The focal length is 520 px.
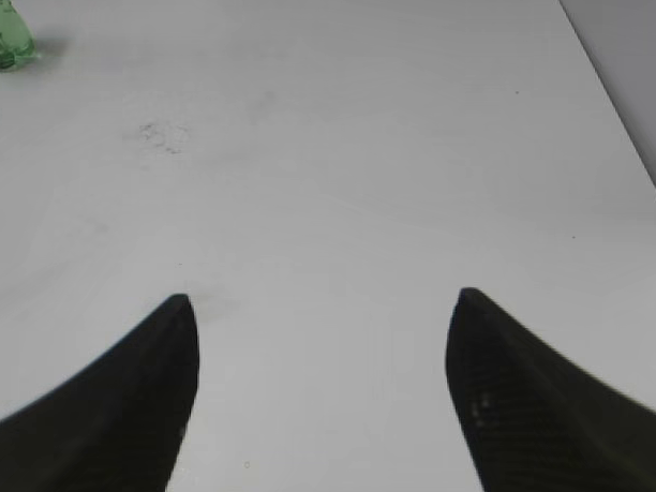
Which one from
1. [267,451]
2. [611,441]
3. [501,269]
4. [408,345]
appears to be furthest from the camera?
[501,269]

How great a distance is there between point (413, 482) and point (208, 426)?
0.125 m

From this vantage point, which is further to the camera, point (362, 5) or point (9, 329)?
point (362, 5)

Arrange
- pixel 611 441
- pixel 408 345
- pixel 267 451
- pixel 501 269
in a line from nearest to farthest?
pixel 611 441
pixel 267 451
pixel 408 345
pixel 501 269

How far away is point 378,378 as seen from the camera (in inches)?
13.41

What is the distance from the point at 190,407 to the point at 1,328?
0.314 meters

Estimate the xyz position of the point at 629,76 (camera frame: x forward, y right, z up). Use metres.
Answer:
(0.489, 0.282, 0.159)

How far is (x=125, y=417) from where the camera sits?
0.079 metres

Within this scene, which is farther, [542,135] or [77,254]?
[542,135]

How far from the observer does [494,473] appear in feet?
0.326

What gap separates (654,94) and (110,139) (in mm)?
480

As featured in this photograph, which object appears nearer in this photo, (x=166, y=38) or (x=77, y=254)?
(x=77, y=254)

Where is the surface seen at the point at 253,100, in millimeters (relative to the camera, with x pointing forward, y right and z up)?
(499, -71, 140)

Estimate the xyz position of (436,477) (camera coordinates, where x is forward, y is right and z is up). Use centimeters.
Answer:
(30.8, 6.2, -13.2)

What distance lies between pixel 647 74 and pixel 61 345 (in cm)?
52.2

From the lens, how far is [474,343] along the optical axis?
106mm

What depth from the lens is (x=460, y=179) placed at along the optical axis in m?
0.438

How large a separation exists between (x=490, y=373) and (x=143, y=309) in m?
0.317

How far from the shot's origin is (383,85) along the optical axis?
20.09 inches

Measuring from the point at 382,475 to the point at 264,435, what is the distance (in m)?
0.073

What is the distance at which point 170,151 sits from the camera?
18.12 inches

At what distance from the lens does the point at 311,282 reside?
0.382m

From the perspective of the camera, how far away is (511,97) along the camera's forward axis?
19.56 inches
